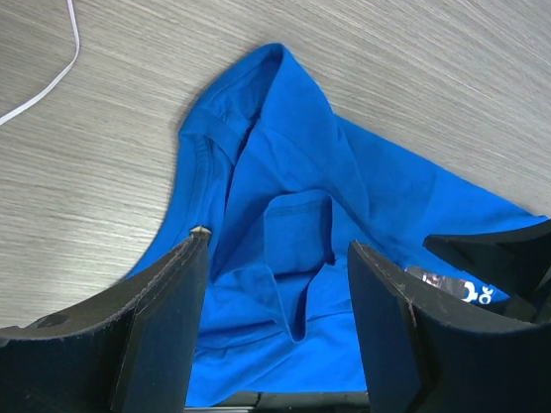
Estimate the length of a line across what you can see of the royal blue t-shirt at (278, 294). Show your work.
Actual size ≈ 27.1 cm
Edges: (205, 405), (383, 139)
Size in pixels = √((383 - 205)² + (405 - 139)²) = 320 px
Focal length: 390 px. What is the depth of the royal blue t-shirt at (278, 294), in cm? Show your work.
Depth = focal length × actual size / size in pixels = 390 × 27.1 / 320 = 33.0 cm
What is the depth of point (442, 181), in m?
0.393
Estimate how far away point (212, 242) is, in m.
0.299
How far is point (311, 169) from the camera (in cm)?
32.2
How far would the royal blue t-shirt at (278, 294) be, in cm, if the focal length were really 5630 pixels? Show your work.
Depth = focal length × actual size / size in pixels = 5630 × 27.1 / 320 = 476.8 cm
